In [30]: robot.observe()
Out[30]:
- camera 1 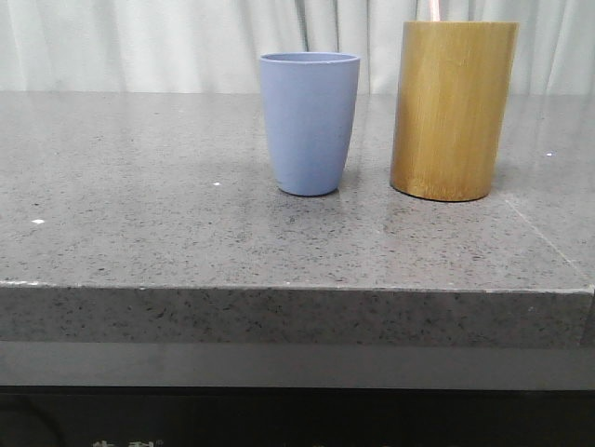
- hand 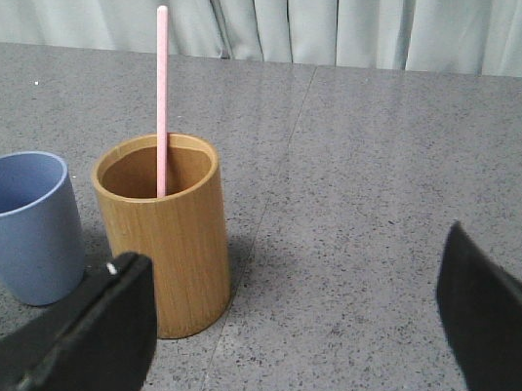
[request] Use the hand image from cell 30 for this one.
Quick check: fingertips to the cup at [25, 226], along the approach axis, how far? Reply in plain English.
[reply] Close to 19.3 cm.
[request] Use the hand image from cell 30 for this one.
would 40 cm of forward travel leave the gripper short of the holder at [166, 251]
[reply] Nope
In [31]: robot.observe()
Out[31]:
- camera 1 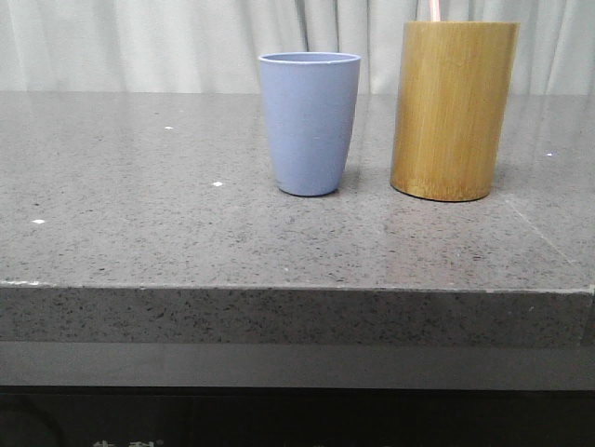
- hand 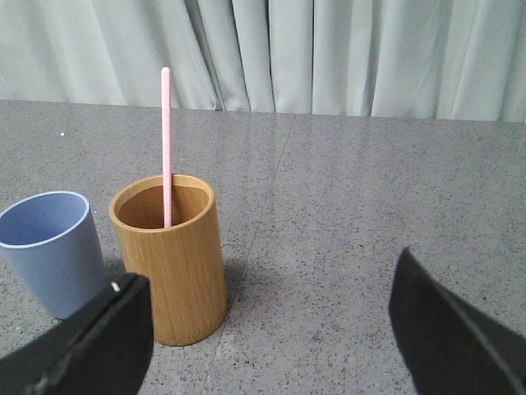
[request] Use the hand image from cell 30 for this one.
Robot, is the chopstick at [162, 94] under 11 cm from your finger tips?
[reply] Nope
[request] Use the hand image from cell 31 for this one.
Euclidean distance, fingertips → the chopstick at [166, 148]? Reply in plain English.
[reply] It's 24.4 cm.
